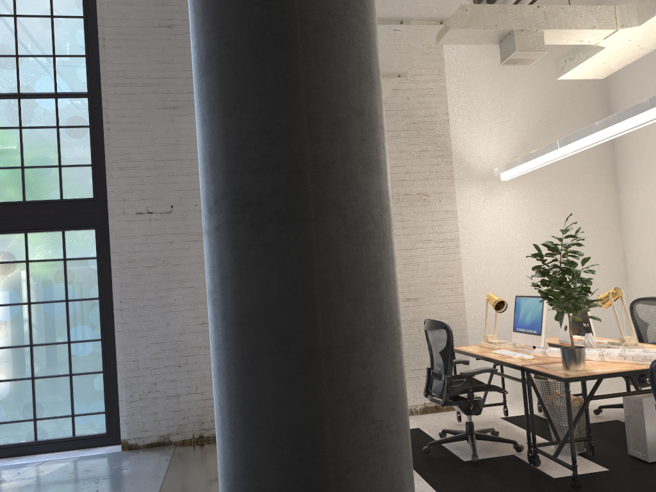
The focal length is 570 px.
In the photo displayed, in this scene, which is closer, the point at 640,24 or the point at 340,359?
the point at 340,359

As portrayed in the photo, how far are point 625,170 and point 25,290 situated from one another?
21.5 ft

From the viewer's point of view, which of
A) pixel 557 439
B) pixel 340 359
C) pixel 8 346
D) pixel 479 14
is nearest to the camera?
pixel 340 359

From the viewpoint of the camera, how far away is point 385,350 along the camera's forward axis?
141 cm

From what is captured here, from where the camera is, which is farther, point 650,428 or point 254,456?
point 650,428

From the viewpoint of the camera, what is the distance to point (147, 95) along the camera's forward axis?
5.72 meters

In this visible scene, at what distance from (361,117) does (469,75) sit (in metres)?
5.38

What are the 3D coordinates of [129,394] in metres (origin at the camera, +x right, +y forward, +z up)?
(-1.93, 5.52, -1.36)

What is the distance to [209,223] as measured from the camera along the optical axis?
1.46m

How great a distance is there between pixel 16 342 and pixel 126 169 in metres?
2.05

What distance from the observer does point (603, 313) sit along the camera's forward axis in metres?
6.43

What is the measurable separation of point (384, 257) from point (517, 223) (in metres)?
5.26

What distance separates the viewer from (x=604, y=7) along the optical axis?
13.2 feet

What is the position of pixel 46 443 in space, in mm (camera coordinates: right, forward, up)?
(-2780, 5608, -1864)

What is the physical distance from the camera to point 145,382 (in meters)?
5.55

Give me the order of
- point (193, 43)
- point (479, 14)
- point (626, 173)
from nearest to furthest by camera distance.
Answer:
1. point (193, 43)
2. point (479, 14)
3. point (626, 173)

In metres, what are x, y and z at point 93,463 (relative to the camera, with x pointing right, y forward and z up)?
(-2.11, 5.12, -1.88)

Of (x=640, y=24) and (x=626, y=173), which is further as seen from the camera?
(x=626, y=173)

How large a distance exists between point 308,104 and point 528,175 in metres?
5.54

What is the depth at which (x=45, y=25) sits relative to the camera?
232 inches

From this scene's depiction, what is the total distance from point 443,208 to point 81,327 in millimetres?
3987

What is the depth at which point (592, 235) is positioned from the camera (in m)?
6.47

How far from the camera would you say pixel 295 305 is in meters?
1.33
